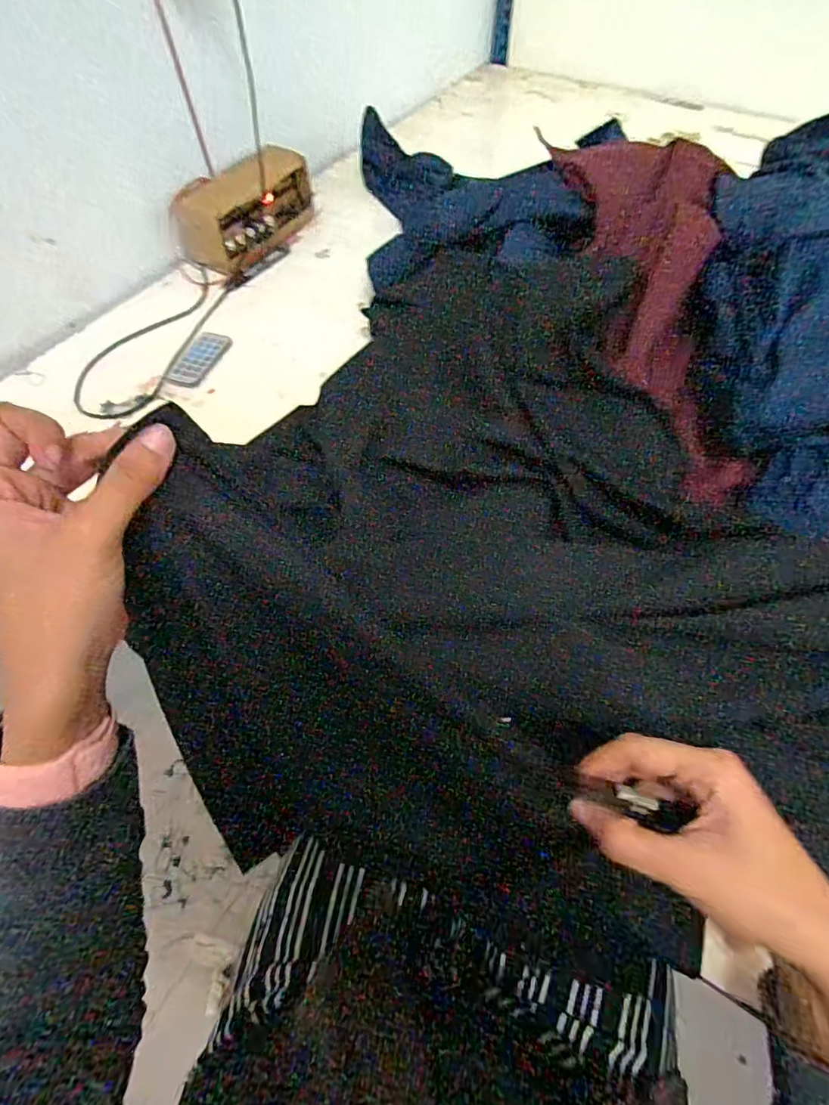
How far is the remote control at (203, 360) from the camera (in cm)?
59.4
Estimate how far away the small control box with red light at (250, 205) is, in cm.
68.7
